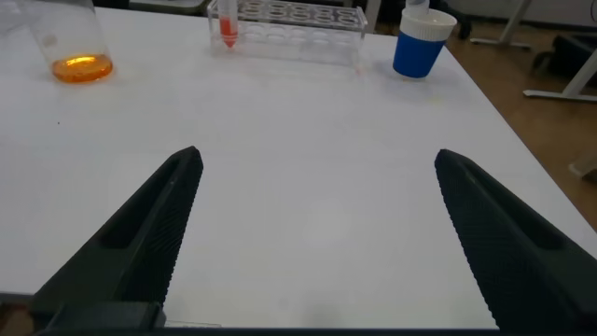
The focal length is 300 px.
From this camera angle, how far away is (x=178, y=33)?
0.551m

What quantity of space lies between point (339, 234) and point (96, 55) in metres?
0.391

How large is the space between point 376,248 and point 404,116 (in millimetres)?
219

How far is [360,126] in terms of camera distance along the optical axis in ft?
1.264

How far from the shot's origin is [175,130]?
1.151 feet

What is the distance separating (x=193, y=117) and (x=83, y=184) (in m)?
0.141

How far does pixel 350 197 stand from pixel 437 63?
0.385 meters

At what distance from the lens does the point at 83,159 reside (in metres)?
0.307

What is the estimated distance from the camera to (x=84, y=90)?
39.5 cm

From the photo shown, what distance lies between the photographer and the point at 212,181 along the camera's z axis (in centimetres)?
29.9

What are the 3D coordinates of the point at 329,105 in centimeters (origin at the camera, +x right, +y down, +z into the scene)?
(4.6, -9.1, 41.6)

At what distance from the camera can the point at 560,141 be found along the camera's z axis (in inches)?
66.29

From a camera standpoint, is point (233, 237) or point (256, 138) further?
point (256, 138)

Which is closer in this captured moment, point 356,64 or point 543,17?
point 356,64

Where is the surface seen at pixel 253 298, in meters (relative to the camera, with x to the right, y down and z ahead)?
(-0.032, 0.093, 0.222)

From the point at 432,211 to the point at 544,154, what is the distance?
1.755 meters

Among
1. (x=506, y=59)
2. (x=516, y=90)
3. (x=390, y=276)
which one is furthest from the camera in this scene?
(x=506, y=59)

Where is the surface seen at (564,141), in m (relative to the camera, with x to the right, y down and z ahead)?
(1.515, -0.168, 1.688)

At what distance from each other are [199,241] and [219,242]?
17mm

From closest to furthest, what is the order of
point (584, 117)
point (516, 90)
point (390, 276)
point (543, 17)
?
point (390, 276), point (584, 117), point (516, 90), point (543, 17)

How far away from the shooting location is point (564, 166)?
5.002 feet

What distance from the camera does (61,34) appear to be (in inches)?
14.21

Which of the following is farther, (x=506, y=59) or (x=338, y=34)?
(x=506, y=59)
